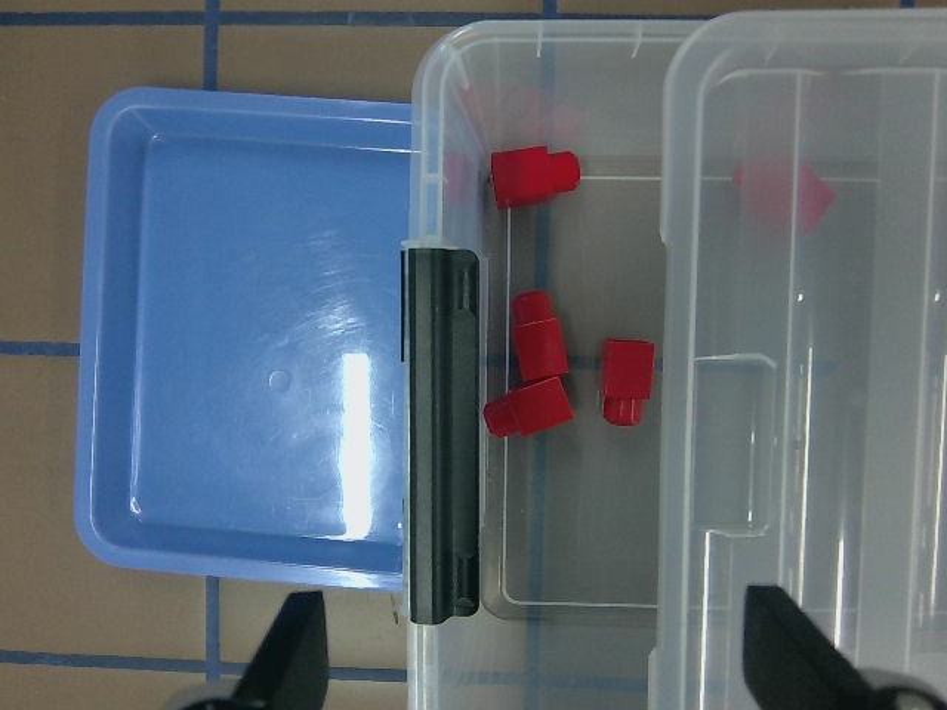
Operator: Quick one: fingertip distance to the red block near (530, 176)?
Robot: Approximately 339 mm.
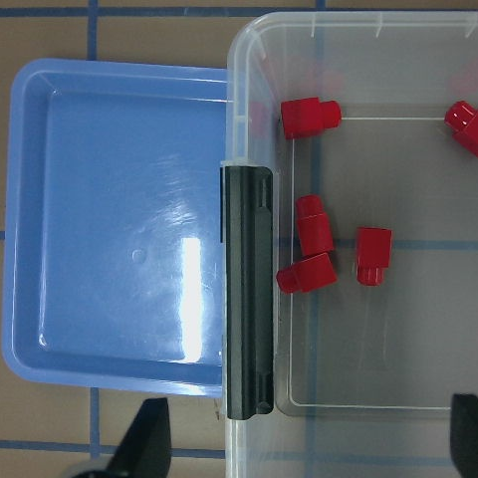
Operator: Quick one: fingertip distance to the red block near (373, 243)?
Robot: Approximately 309 mm.
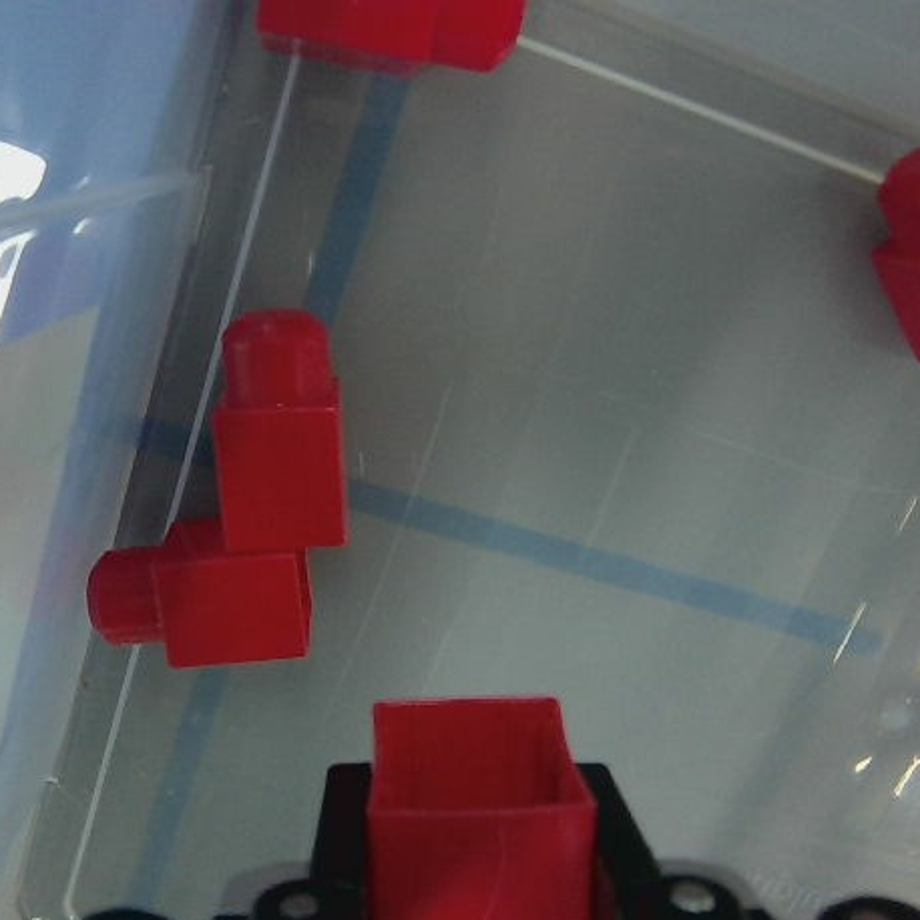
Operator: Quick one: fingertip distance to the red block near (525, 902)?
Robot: Approximately 31 mm.
